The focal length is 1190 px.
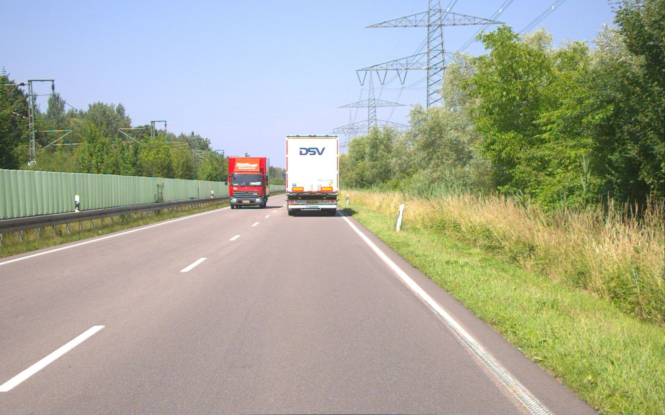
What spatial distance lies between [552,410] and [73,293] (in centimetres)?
1010

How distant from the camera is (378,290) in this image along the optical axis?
57.3ft

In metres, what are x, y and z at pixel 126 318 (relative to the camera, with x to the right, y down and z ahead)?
(-2.35, 1.32, 13.68)

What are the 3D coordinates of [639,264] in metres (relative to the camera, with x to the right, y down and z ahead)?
(3.81, 0.75, 14.65)

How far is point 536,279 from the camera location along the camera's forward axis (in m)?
18.8

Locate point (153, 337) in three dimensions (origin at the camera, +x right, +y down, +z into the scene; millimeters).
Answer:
(-1780, 1339, 11955)

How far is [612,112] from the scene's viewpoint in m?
25.1

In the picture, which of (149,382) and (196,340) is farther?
(196,340)

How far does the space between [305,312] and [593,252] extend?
605 cm

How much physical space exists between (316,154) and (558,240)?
3705 cm

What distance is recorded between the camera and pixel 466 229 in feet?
109

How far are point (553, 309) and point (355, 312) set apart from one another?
2.48 metres

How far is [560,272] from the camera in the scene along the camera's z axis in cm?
1936

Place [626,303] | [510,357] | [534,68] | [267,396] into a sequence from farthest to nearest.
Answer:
1. [534,68]
2. [626,303]
3. [510,357]
4. [267,396]

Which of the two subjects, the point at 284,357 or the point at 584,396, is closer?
the point at 584,396

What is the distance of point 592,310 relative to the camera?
14.7 m

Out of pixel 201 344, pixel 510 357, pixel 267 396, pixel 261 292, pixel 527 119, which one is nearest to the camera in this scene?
pixel 267 396

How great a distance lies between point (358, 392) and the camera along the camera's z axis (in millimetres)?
8865

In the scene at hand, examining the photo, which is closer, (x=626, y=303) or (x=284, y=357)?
(x=284, y=357)

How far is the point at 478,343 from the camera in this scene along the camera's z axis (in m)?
11.6

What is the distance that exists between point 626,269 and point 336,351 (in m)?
5.99

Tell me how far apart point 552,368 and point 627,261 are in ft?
20.5

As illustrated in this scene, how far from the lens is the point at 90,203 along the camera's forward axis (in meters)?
36.5
